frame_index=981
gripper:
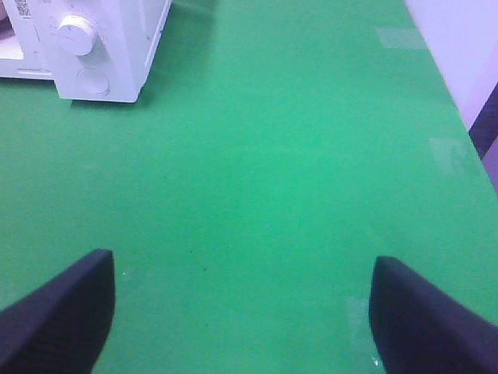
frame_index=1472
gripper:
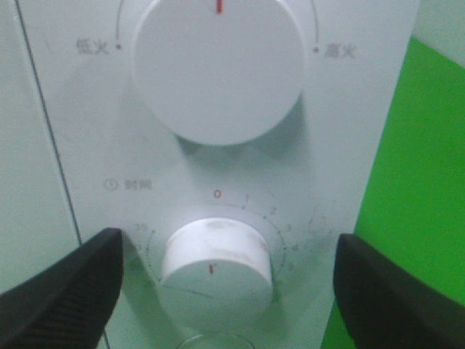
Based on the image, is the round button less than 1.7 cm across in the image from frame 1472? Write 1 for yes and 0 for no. 0
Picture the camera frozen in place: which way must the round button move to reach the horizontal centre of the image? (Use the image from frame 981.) right
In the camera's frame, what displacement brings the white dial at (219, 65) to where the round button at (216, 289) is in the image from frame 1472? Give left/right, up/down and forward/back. left: 0.2 cm, then down: 5.9 cm, then forward: 3.7 cm
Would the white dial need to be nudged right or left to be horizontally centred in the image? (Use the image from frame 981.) right
